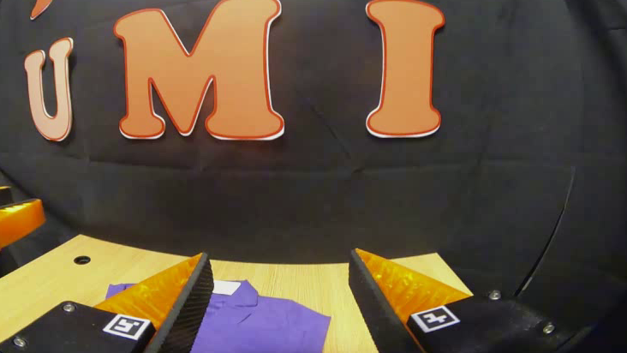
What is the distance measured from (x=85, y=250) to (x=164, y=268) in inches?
10.63

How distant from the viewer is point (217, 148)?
0.493 metres

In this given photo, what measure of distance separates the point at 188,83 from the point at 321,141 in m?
0.270

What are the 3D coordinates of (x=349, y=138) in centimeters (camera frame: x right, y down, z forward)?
(6.8, -7.8, 50.1)

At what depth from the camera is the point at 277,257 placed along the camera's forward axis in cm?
65.3

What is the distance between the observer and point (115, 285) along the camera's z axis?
17.96 inches

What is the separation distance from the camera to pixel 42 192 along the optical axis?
0.529m

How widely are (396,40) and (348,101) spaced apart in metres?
0.154

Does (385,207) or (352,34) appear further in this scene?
(385,207)

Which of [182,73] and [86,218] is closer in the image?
[182,73]

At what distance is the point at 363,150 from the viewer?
20.32 inches

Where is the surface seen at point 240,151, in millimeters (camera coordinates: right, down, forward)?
(-136, -52, 499)

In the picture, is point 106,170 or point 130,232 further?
point 130,232

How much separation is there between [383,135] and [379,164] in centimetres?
6.9

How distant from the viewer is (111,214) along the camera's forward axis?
574 mm

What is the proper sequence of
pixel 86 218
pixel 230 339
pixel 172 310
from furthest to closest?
1. pixel 86 218
2. pixel 230 339
3. pixel 172 310

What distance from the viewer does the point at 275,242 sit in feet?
2.055

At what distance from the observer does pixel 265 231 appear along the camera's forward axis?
1.995ft

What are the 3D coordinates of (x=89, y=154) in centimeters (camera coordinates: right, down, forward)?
(-52.1, -3.9, 48.9)

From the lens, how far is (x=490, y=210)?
0.612m

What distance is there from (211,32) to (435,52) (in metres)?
0.407

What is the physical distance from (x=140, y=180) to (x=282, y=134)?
34.5 cm

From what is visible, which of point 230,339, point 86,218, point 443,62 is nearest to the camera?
point 230,339
